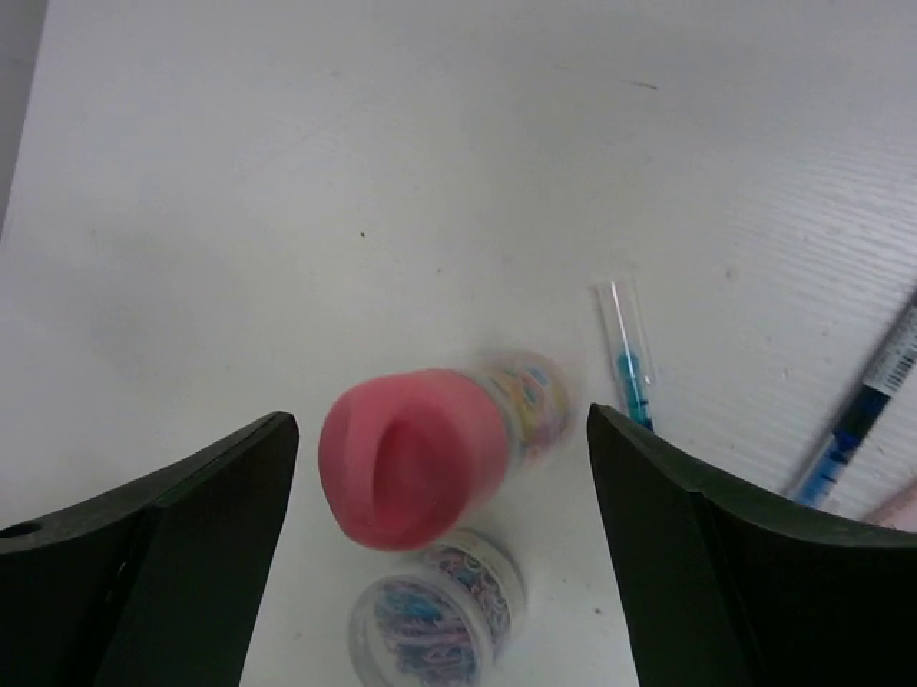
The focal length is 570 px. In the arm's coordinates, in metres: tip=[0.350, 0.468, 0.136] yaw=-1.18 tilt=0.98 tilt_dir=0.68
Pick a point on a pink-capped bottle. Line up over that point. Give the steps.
Pink-capped bottle: at (417, 455)
Spot straight below the gripper: (441, 420)
Error right in the picture ≈ 0.003 m
Error up in the picture ≈ -0.007 m
Picture right, in the arm's axes = (cos(yaw), sin(yaw)) = (cos(-1.18), sin(-1.18)) = (0.381, -0.925)
Picture up, in the arm's axes = (-sin(yaw), cos(yaw)) = (0.925, 0.381)
Move = error right × picture right + error up × picture up = 0.003 × (0.381, -0.925) + (-0.007) × (0.925, 0.381) = (-0.005, -0.005) m
Goal = tip + move = (0.350, 0.468) + (-0.005, -0.005) = (0.345, 0.463) m
Length of the move = √((-0.005)² + (-0.005)²) = 0.007 m
Lined up to begin with (within 0.02 m)? 0.007 < 0.02, so yes
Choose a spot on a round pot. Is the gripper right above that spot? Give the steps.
Round pot: at (437, 630)
Spot straight below the gripper: (441, 420)
Error right in the picture ≈ -0.035 m
Error up in the picture ≈ -0.086 m
Picture right, in the arm's axes = (cos(yaw), sin(yaw)) = (cos(-1.18), sin(-1.18)) = (0.381, -0.925)
Picture up, in the arm's axes = (-sin(yaw), cos(yaw)) = (0.925, 0.381)
Move = error right × picture right + error up × picture up = -0.035 × (0.381, -0.925) + (-0.086) × (0.925, 0.381) = (-0.093, 0.000) m
Goal = tip + move = (0.350, 0.468) + (-0.093, 0.000) = (0.257, 0.468) m
Length of the move = √((-0.093)² + 0.000²) = 0.093 m
Lined up (within 0.02 m)? 0.093 ≥ 0.02, so no
